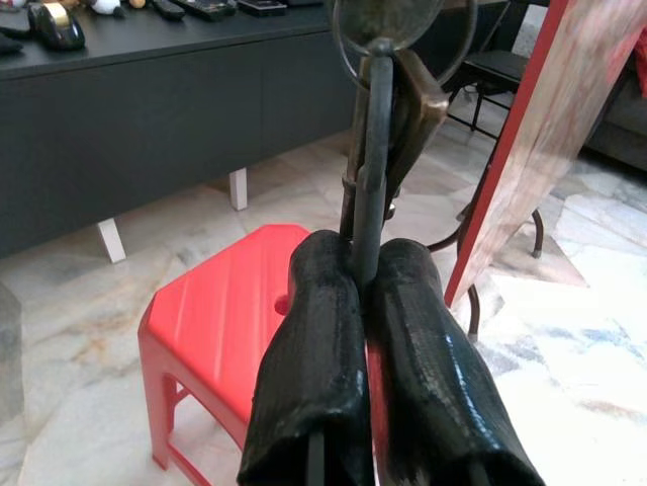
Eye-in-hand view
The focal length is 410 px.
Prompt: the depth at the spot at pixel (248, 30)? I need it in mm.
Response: 933mm

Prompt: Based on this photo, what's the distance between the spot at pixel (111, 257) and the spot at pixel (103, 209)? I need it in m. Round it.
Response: 0.25m

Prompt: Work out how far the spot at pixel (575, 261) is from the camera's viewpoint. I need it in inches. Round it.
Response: 53in

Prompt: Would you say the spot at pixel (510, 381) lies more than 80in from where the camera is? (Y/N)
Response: N

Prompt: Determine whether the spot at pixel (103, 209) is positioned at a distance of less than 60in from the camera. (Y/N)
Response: Y

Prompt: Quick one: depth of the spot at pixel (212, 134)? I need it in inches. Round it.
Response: 39in

